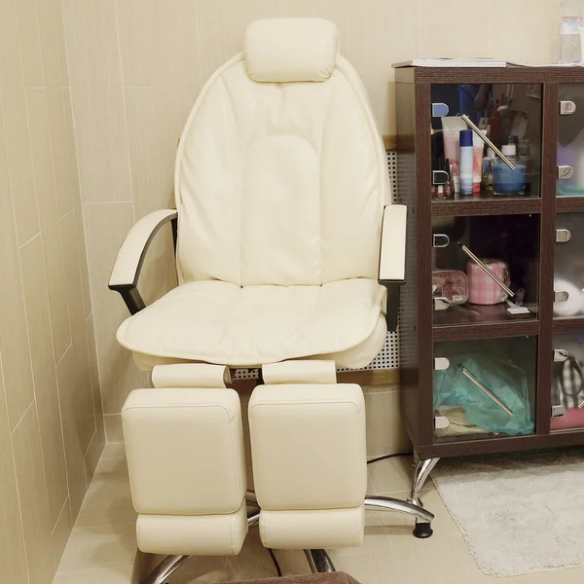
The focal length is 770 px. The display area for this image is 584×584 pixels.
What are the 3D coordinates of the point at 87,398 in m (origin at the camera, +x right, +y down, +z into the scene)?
(-0.58, 0.30, 2.20)

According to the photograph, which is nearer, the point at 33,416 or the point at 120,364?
the point at 33,416

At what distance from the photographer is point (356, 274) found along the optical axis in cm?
196

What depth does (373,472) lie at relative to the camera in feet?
7.52

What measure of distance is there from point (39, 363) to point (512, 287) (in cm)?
127

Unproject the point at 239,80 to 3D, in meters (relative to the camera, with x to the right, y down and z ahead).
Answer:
(-0.13, -0.55, 2.00)

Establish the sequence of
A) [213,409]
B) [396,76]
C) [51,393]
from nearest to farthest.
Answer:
[213,409] → [51,393] → [396,76]

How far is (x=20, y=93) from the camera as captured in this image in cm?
169

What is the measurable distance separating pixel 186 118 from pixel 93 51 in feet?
1.02

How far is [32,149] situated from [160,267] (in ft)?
2.07

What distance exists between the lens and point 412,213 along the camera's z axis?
2008 mm

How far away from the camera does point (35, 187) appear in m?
1.78

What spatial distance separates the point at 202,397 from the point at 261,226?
60 cm

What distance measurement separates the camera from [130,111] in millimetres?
2195

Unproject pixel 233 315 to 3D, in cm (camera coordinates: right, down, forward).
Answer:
(-13, 5, 174)

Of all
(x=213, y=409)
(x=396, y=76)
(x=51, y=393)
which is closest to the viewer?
(x=213, y=409)

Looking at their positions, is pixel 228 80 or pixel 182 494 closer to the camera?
pixel 182 494

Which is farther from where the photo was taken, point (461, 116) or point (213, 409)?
point (461, 116)

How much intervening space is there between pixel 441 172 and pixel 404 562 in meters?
0.99

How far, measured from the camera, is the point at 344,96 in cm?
195

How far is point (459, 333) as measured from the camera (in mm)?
2039

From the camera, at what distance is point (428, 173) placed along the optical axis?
1.95 metres

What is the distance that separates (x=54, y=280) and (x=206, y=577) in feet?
2.65
